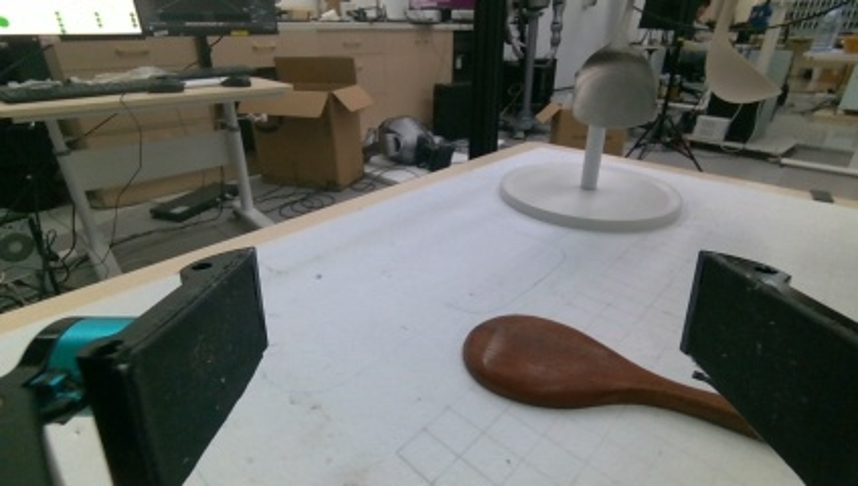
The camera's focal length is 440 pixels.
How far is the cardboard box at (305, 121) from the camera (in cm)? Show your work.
Physical span ~ 68.6 cm
Opposite edges: (305, 57), (305, 185)
Span in the image = 185 - 57 = 128 px
Depth = focal length * physical span / span in the image = 440 * 68.6 / 128 = 235.8 cm
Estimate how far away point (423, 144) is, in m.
2.621
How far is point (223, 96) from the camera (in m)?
1.359
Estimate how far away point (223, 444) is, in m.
0.218
